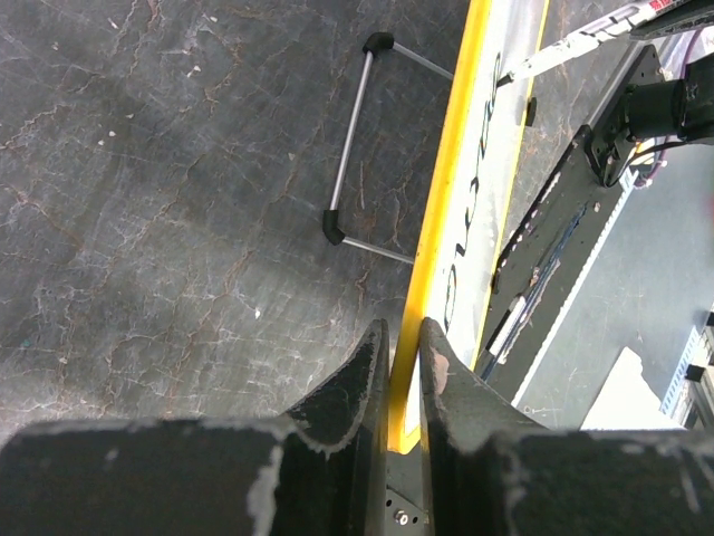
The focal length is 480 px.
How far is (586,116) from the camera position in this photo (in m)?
0.52

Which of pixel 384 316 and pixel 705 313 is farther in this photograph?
pixel 705 313

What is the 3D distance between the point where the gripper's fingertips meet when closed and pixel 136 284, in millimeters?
193

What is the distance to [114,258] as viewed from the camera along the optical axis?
0.908 ft

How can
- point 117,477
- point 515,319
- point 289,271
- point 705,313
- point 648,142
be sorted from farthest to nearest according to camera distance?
1. point 705,313
2. point 648,142
3. point 515,319
4. point 289,271
5. point 117,477

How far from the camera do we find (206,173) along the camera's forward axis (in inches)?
11.74

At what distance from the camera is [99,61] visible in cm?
26.3

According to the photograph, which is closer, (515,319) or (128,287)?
(128,287)

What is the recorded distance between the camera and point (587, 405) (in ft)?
1.89

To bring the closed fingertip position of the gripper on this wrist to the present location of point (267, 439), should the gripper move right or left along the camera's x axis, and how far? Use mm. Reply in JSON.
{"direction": "left", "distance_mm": 22}

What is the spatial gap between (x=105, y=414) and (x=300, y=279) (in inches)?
5.40

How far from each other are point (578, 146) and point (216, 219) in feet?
1.33

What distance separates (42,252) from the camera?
10.21 inches

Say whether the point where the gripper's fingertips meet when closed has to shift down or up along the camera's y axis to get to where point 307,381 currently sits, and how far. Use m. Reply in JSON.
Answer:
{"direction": "down", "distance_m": 0.062}

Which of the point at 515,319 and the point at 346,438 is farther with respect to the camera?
the point at 515,319

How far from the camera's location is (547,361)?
51.7cm

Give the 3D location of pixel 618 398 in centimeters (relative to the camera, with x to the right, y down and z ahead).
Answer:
(35.3, 17.6, 61.4)

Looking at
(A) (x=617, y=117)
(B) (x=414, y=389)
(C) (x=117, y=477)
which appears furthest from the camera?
(A) (x=617, y=117)

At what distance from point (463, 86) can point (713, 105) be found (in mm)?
462

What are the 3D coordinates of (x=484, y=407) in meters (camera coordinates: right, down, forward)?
(0.022, 0.024, 0.081)

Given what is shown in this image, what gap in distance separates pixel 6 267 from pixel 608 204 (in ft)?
1.87

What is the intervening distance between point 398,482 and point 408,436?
0.30 metres

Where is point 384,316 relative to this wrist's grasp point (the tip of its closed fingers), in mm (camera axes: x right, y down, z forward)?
(8, 20, 236)

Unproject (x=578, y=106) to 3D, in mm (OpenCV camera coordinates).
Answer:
(244, -178, 508)

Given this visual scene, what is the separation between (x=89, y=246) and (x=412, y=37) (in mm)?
269

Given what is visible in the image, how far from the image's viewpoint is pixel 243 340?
32.2 centimetres

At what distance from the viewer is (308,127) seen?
0.33m
